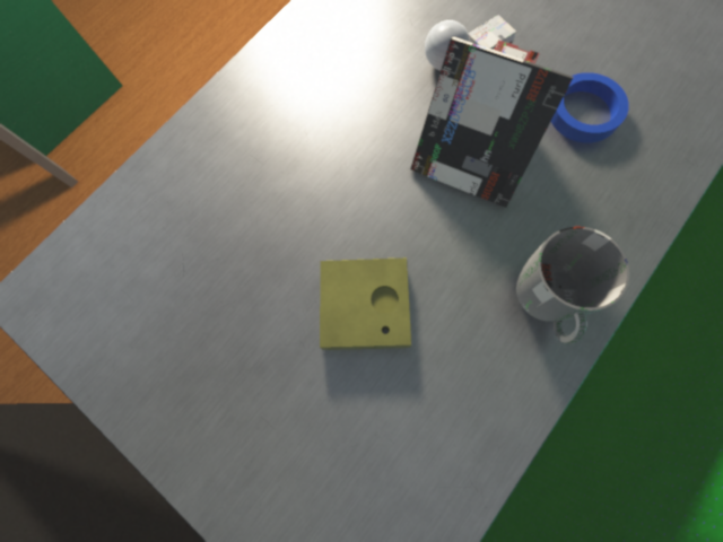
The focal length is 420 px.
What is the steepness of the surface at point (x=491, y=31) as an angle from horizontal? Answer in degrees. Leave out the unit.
0
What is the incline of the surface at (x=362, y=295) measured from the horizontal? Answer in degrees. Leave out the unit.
0
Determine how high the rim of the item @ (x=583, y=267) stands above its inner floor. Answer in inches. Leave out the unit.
4.0
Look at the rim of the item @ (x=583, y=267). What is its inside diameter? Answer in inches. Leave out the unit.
3.5
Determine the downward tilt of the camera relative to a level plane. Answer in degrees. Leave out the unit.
73
